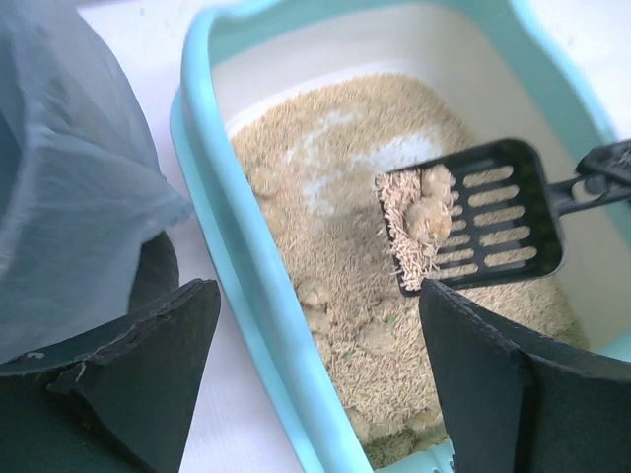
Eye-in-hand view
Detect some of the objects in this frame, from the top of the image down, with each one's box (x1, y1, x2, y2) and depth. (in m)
1. teal litter box: [172, 0, 631, 473]; 0.366 m
2. gray plastic bag: [0, 0, 192, 363]; 0.136 m
3. beige litter clump: [232, 73, 581, 468]; 0.422 m

